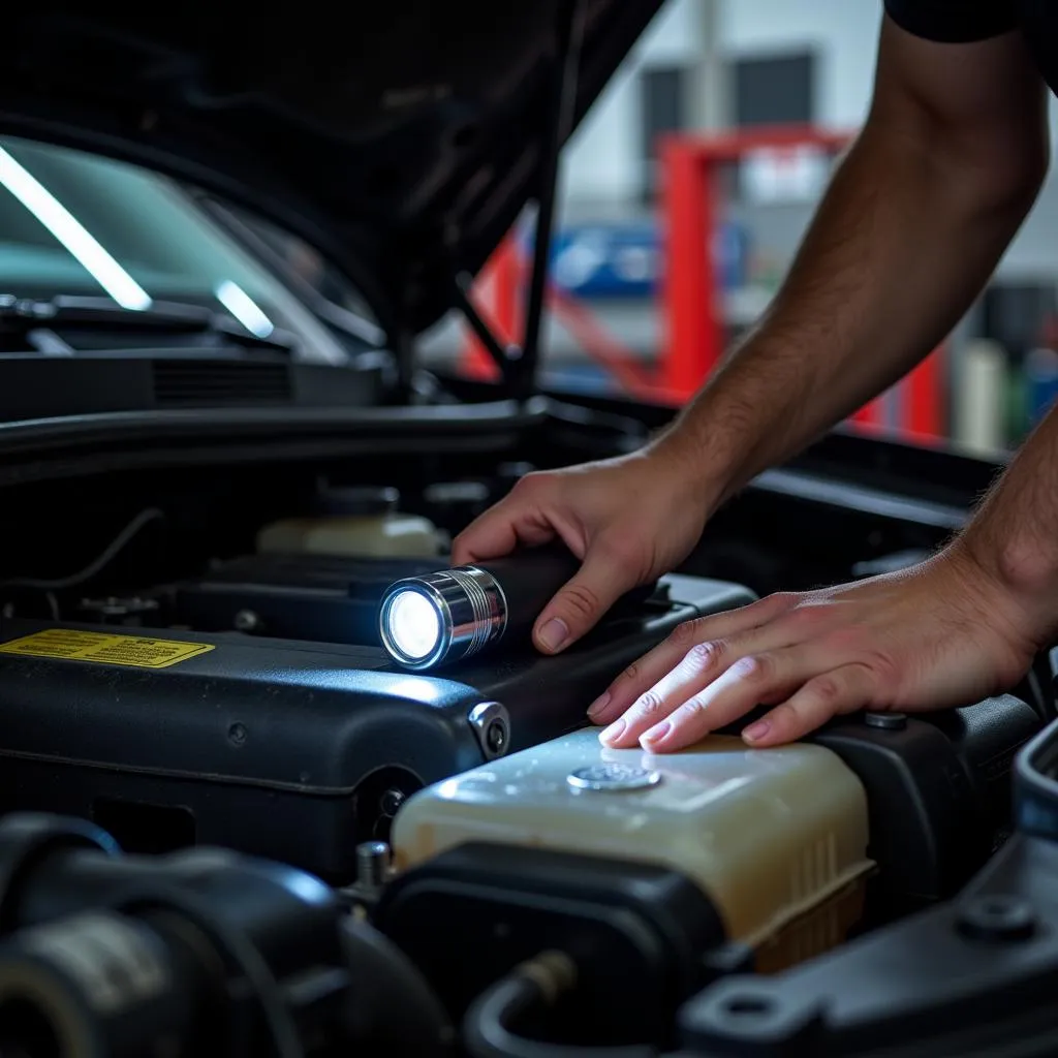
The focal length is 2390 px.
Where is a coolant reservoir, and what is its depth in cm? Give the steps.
Position in the image: (680, 826)
Endpoints: (409, 800), (871, 864)
Apparent span = √((871 − 409)² + (864 − 800)²) = 466 px
Actual span ≈ 17.7 cm
Distance = focal length × actual span / apparent span = 2390 × 17.7 / 466 = 90.8 cm
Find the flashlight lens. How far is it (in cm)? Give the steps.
Position in the image: (413, 624)
Endpoints: (405, 591), (423, 657)
Apparent span = √((423 − 405)² + (657 − 591)²) = 68 px
Actual span ≈ 2.9 cm
Distance = focal length × actual span / apparent span = 2390 × 2.9 / 68 = 101.9 cm
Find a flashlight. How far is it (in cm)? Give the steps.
Position in the image: (468, 607)
Endpoints: (381, 638), (578, 564)
Apparent span = √((578 − 381)² + (638 − 564)²) = 210 px
Actual span ≈ 9.2 cm
Distance = focal length × actual span / apparent span = 2390 × 9.2 / 210 = 104.7 cm
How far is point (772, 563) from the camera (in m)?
1.54
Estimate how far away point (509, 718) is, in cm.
100.8
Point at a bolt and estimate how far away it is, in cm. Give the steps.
Position in the image: (997, 919)
Endpoints: (958, 919), (1034, 920)
Apparent span = √((1034 − 958)² + (920 − 919)²) = 76 px
Actual span ≈ 2.6 cm
Distance = focal length × actual span / apparent span = 2390 × 2.6 / 76 = 81.8 cm
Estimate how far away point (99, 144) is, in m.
1.43
